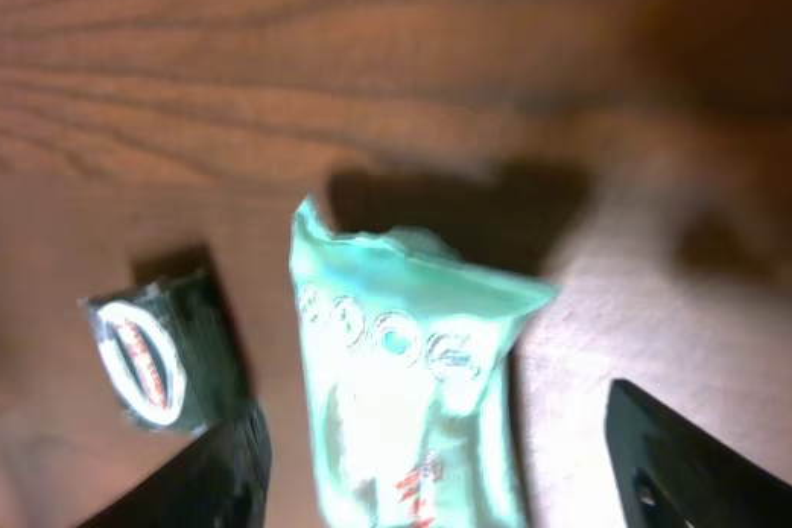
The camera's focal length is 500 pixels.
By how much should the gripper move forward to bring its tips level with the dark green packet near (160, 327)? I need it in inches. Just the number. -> 3.3
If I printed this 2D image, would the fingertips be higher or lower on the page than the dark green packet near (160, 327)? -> lower
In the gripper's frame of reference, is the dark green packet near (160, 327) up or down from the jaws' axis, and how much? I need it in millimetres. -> down by 32
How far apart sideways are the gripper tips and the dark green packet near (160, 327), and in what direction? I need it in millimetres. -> left by 100
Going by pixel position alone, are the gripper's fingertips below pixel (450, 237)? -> yes
